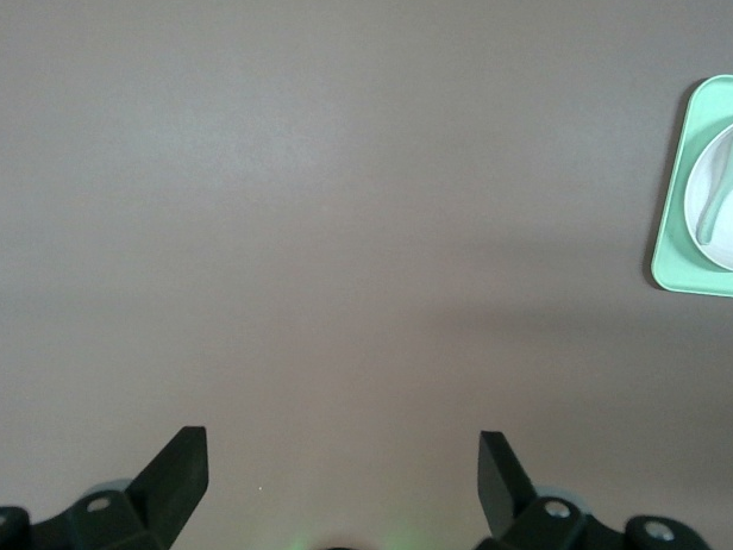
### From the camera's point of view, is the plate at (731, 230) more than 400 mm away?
Yes.

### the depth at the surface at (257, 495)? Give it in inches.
Roughly 25.9 in.

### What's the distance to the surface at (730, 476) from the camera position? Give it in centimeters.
Roughly 61.7 cm.

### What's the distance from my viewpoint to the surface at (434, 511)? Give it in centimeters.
Roughly 64.8 cm.

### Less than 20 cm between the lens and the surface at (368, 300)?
No.

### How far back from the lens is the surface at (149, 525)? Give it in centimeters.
Roughly 11.6 cm.

